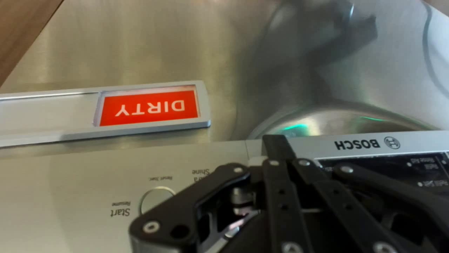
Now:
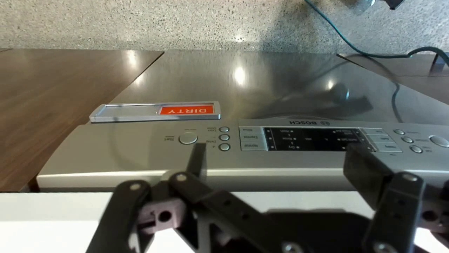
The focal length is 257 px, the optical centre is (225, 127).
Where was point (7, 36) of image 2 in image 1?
out of view
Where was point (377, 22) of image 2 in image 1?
out of view
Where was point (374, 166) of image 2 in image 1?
on the gripper
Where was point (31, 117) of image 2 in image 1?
out of view
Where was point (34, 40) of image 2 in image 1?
out of view
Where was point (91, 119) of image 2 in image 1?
out of view
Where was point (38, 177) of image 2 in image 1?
out of view
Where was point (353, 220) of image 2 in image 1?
on the gripper
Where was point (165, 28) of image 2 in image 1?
out of view
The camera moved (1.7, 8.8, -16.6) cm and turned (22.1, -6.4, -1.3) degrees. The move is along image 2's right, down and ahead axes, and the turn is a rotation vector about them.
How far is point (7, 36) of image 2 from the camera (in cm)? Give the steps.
In image 1: out of view, so can't triangulate
Estimated depth ≈ 94.7 cm
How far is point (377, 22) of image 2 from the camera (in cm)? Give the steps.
In image 1: out of view, so can't triangulate
Estimated depth ≈ 93.6 cm
